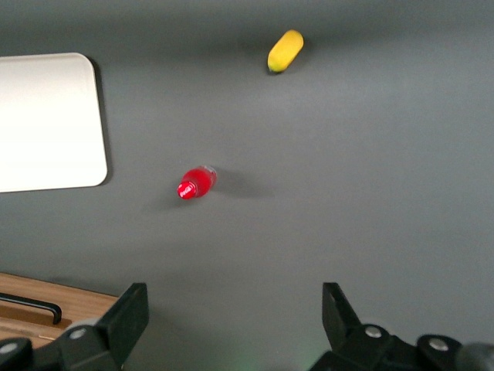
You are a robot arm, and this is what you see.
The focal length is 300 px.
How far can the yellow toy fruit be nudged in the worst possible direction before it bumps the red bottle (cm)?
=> 22.5 cm
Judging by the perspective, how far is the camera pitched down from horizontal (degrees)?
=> 81°
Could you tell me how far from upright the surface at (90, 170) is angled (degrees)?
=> 90°
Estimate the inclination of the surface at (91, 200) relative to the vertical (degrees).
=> 90°
